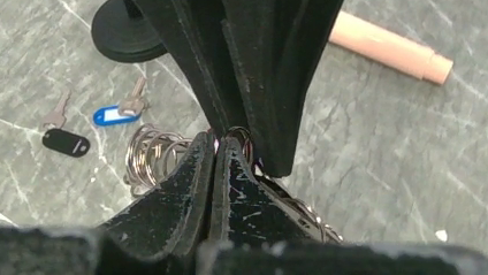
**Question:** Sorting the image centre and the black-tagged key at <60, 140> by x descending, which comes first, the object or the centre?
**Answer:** The centre

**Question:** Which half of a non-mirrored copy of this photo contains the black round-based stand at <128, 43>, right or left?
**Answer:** Left

